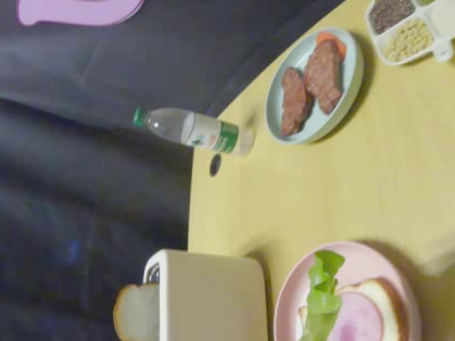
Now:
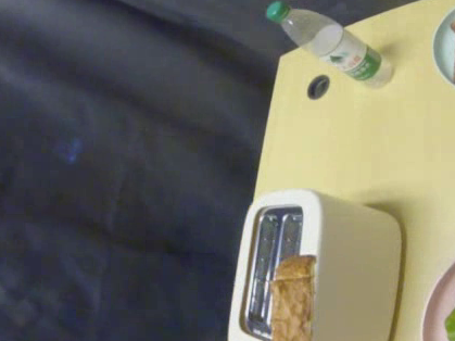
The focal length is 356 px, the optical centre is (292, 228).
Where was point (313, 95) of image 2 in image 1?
[213, 172]
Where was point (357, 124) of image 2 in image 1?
[237, 189]
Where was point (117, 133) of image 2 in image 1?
[78, 229]
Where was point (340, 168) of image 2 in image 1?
[229, 230]
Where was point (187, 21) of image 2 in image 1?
[116, 127]
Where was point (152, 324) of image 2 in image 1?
out of view
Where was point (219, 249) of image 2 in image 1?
hidden
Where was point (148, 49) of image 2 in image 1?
[89, 157]
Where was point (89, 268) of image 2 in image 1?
out of view
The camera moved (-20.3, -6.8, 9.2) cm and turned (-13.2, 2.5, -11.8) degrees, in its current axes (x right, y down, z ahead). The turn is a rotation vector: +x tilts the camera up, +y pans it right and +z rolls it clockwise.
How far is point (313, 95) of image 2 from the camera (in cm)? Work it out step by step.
Same point in image 1: (213, 172)
Lens distortion: too large to triangulate
Estimated depth ≈ 62.9 cm
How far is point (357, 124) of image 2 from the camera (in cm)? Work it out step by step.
Same point in image 1: (237, 189)
Lens distortion: too large to triangulate
Estimated depth ≈ 53.2 cm
